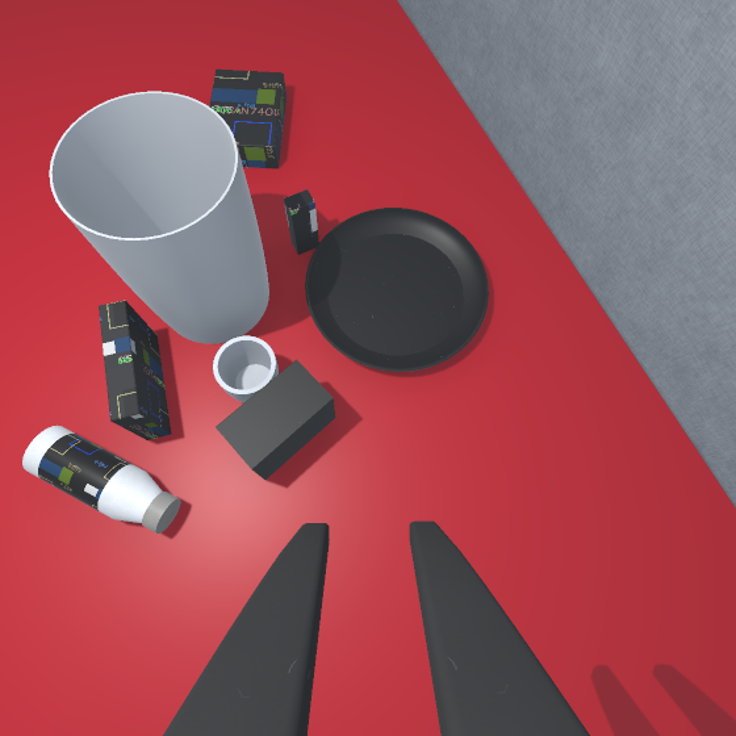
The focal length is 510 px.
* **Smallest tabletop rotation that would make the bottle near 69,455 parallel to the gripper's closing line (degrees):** 27
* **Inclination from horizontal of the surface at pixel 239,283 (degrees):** 88
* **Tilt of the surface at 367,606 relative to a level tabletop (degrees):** 0
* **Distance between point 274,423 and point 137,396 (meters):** 0.10
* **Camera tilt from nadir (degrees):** 20
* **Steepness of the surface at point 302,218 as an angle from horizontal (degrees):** 90
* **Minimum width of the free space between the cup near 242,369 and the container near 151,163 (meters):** 0.02
